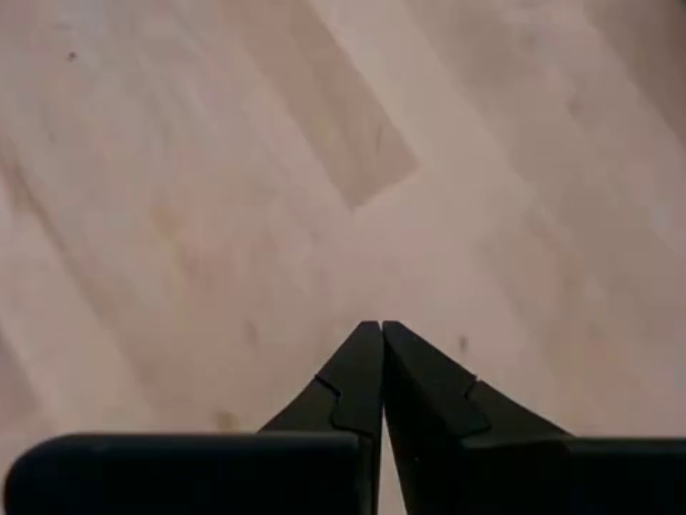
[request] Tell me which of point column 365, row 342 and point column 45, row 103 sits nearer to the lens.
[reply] Point column 365, row 342
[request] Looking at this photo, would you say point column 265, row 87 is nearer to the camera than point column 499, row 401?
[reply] No
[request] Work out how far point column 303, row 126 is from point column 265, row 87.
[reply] 3.2 cm
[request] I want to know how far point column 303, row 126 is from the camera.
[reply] 25.9 cm
